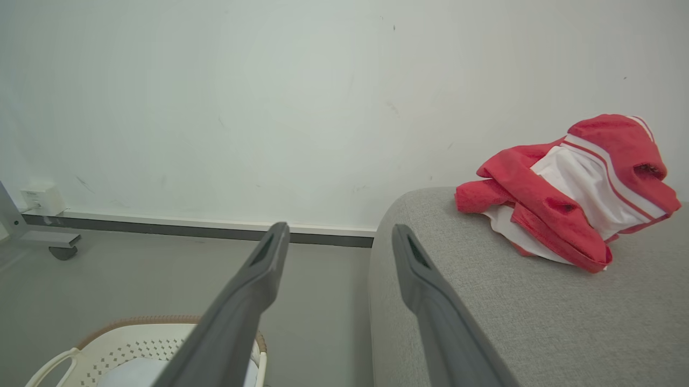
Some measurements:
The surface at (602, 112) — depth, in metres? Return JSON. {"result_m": 0.599}
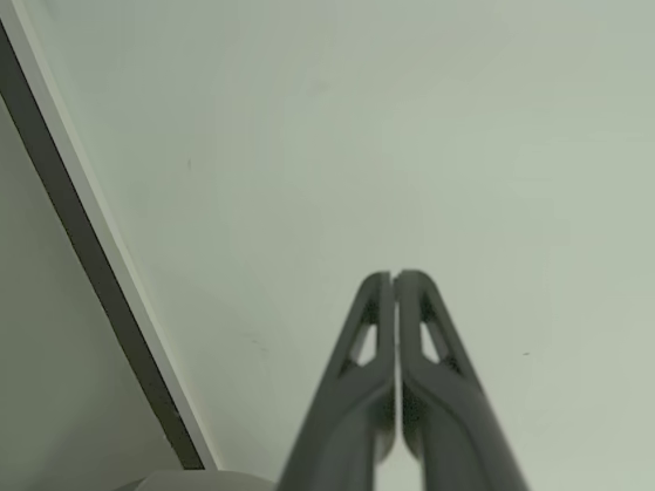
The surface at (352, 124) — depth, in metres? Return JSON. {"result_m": 0.656}
